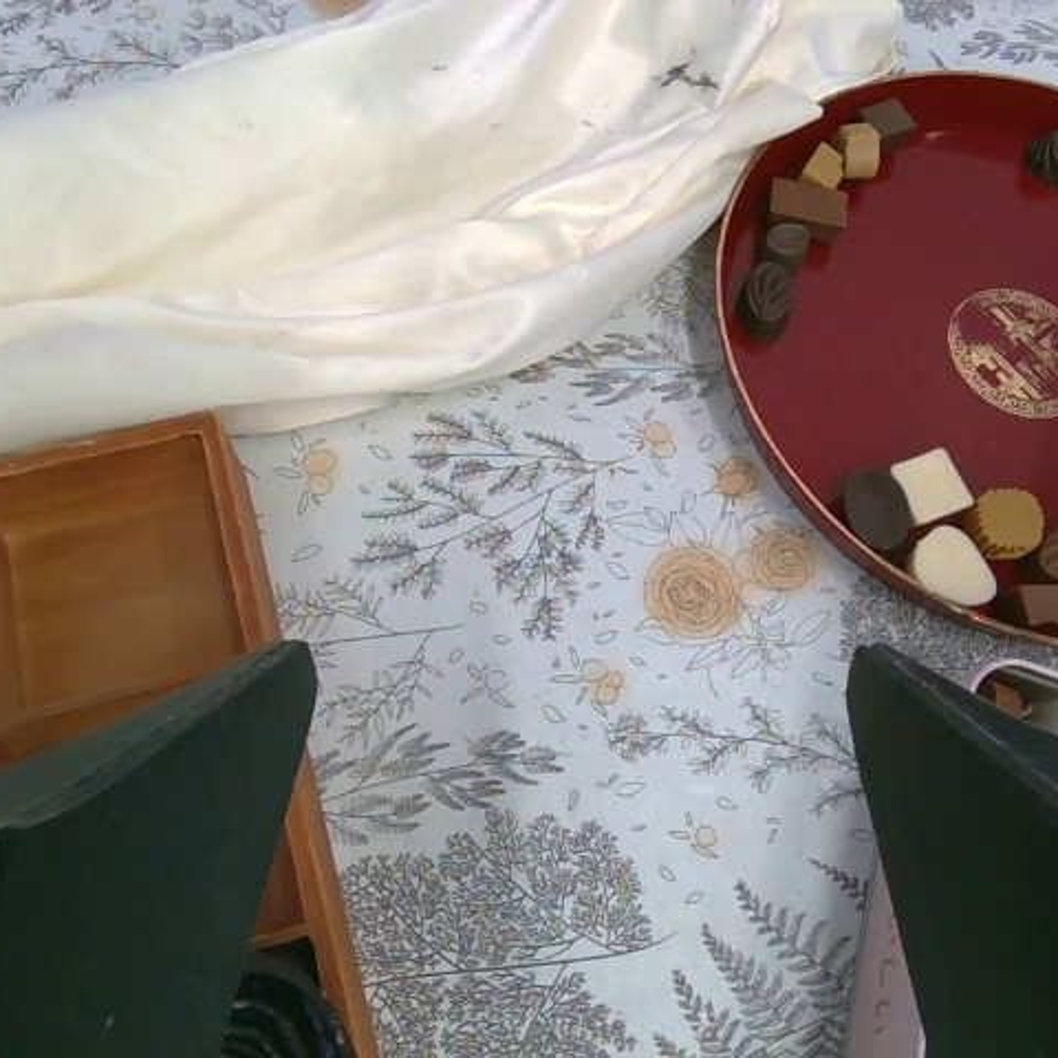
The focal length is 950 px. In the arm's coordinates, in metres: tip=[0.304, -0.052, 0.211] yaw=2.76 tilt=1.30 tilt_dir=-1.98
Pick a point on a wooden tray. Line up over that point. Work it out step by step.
Wooden tray: at (16, 594)
Spot straight below the gripper: (526, 832)
Gap right in the picture ≈ -0.187 m
Gap up in the picture ≈ 0.077 m
Picture right, in the arm's axes = (cos(yaw), sin(yaw)) = (cos(2.76), sin(2.76)) = (-0.928, 0.372)
Picture up, in the arm's axes = (-sin(yaw), cos(yaw)) = (-0.372, -0.928)
Move = gap right × picture right + gap up × picture up = -0.187 × (-0.928, 0.372) + 0.077 × (-0.372, -0.928) = (0.145, -0.141) m
Target = tip + move = (0.304, -0.052) + (0.145, -0.141) = (0.449, -0.193) m
Length of the move = √(0.145² + (-0.141)²) = 0.202 m
Lined up already (within 0.02 m)? 0.202 ≥ 0.02, so no
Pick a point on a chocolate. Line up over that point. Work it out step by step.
Chocolate: at (768, 281)
Spot straight below the gripper: (526, 832)
Gap right in the picture ≈ 0.097 m
Gap up in the picture ≈ 0.232 m
Picture right, in the arm's axes = (cos(yaw), sin(yaw)) = (cos(2.76), sin(2.76)) = (-0.928, 0.372)
Picture up, in the arm's axes = (-sin(yaw), cos(yaw)) = (-0.372, -0.928)
Move = gap right × picture right + gap up × picture up = 0.097 × (-0.928, 0.372) + 0.232 × (-0.372, -0.928) = (-0.176, -0.179) m
Target = tip + move = (0.304, -0.052) + (-0.176, -0.179) = (0.128, -0.231) m
Length of the move = √((-0.176)² + (-0.179)²) = 0.251 m
Lined up already (within 0.02 m)? 0.251 ≥ 0.02, so no
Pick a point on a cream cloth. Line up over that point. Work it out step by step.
Cream cloth: at (296, 232)
Spot straight below the gripper: (526, 832)
Gap right in the picture ≈ -0.103 m
Gap up in the picture ≈ 0.226 m
Picture right, in the arm's axes = (cos(yaw), sin(yaw)) = (cos(2.76), sin(2.76)) = (-0.928, 0.372)
Picture up, in the arm's axes = (-sin(yaw), cos(yaw)) = (-0.372, -0.928)
Move = gap right × picture right + gap up × picture up = -0.103 × (-0.928, 0.372) + 0.226 × (-0.372, -0.928) = (0.012, -0.248) m
Target = tip + move = (0.304, -0.052) + (0.012, -0.248) = (0.316, -0.300) m
Length of the move = √(0.012² + (-0.248)²) = 0.248 m
Lined up already (within 0.02 m)? 0.248 ≥ 0.02, so no
